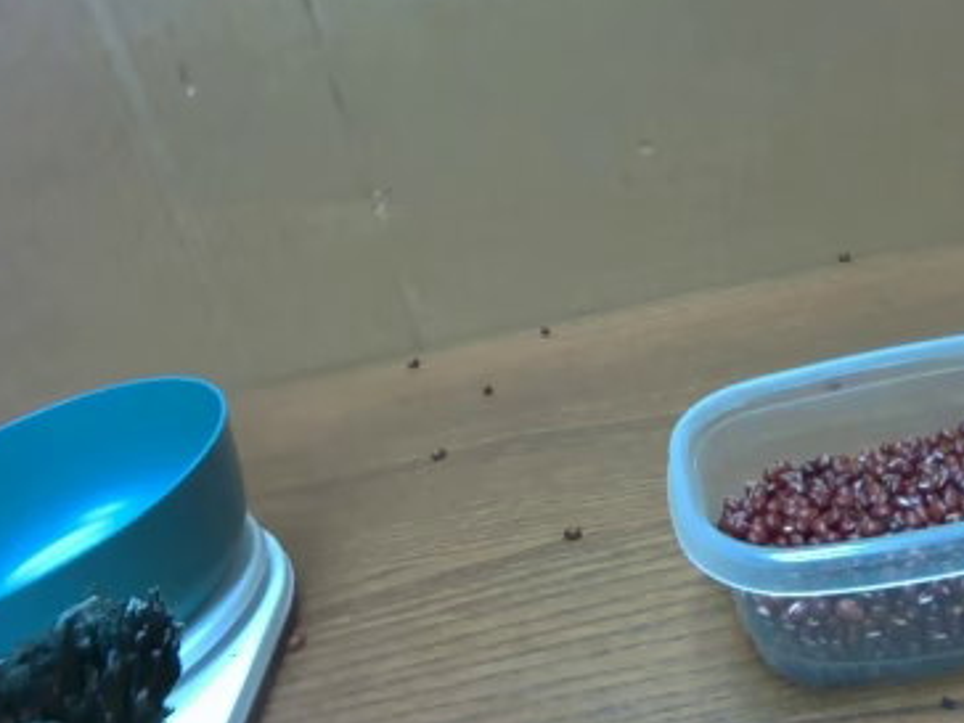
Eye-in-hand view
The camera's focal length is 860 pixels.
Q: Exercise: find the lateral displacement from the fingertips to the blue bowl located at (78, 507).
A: 26.1 centimetres to the left
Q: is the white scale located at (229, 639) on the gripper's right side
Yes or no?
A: no
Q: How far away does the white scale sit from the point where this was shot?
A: ~35.7 centimetres
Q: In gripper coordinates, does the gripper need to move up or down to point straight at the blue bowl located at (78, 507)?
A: down
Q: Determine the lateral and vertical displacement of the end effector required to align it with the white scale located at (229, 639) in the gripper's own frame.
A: 15.5 centimetres to the left, 19.4 centimetres down
